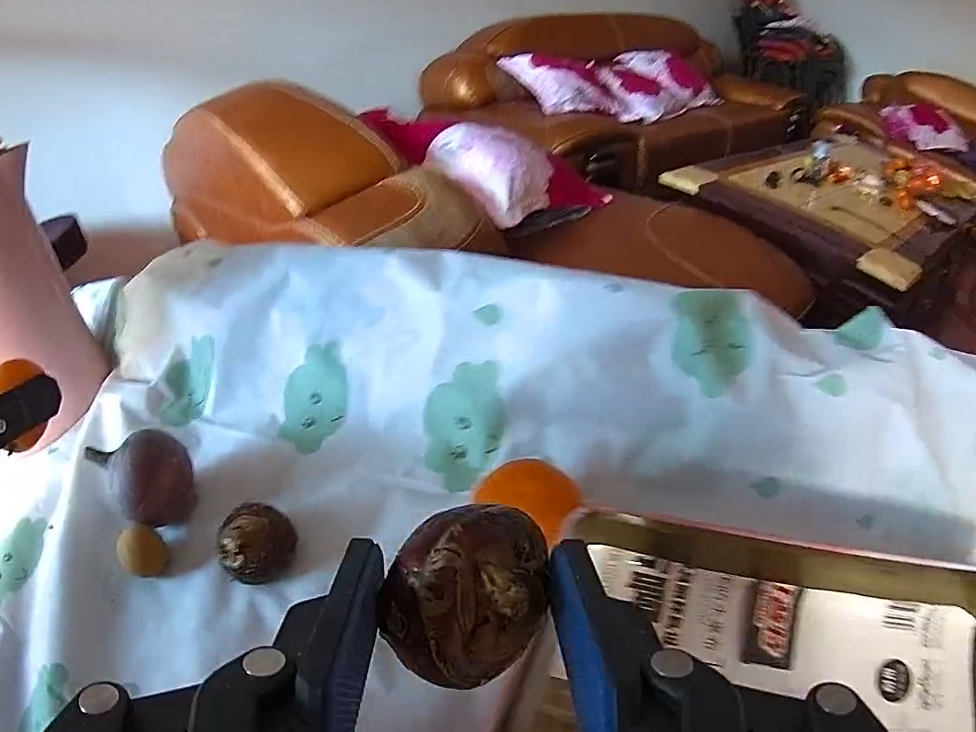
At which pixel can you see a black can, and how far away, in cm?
no black can in this image
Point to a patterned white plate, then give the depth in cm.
patterned white plate not visible
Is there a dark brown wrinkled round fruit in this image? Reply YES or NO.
YES
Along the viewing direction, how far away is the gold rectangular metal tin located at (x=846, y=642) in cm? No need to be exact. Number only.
18
